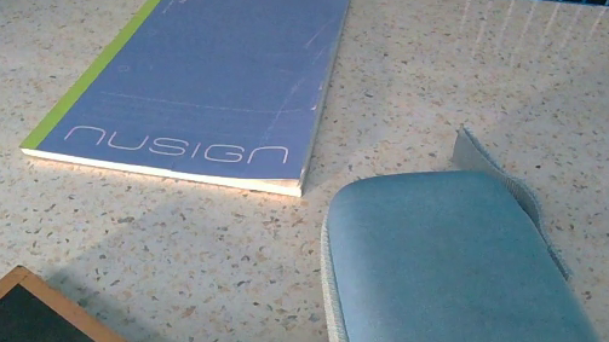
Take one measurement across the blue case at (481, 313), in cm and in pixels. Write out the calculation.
True size: about 7.9 cm
Opposite edges: (328, 337), (576, 299)
Size in pixels = sqrt((576 - 328)^2 + (337 - 299)^2) = 251 px
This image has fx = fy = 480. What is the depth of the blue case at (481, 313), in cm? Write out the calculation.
Distance from the camera = focal length * true size / size in pixels = 480 * 7.9 / 251 = 15.1 cm
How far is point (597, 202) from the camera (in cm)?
22.8
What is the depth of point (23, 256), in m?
0.205
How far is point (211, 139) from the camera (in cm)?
25.1
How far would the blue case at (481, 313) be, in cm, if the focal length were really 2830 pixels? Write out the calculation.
Distance from the camera = focal length * true size / size in pixels = 2830 * 7.9 / 251 = 89.1 cm
